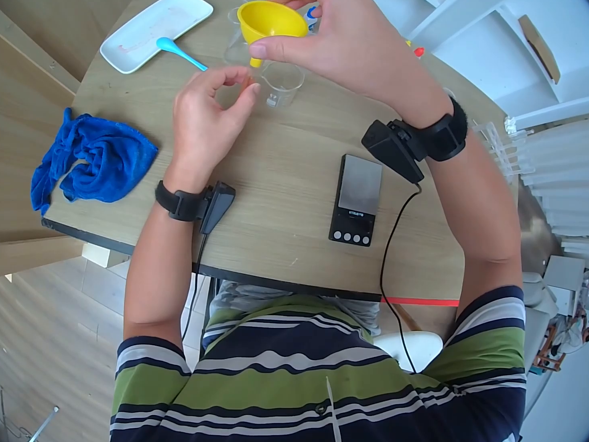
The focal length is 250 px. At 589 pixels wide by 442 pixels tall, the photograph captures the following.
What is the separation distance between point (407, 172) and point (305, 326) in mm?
272

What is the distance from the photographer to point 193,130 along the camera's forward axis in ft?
0.756

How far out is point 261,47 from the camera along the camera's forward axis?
0.157 meters

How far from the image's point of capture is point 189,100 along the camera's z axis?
0.214 meters

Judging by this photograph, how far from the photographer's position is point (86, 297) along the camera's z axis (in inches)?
35.19

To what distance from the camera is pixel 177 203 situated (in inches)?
10.13

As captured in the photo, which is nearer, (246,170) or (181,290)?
(181,290)

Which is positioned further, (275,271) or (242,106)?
(275,271)

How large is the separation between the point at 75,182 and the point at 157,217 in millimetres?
174

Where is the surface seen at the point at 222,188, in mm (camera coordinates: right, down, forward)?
(-90, -41, 296)

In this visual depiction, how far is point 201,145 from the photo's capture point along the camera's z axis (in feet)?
0.791

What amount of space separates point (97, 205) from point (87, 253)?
68.3 centimetres

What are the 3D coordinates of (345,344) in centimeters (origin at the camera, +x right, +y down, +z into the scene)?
(7.7, 17.9, 32.4)

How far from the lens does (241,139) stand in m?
0.360

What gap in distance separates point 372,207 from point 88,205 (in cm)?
46.7

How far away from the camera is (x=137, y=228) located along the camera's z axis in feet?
1.051

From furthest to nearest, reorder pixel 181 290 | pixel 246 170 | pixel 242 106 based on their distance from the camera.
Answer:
pixel 246 170, pixel 181 290, pixel 242 106

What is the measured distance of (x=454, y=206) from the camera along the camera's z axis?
23.0 centimetres

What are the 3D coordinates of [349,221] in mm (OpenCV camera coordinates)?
(85, 1, 380)

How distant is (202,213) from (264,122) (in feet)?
0.576

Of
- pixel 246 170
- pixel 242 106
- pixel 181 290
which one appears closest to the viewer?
pixel 242 106

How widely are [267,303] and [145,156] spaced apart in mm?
339
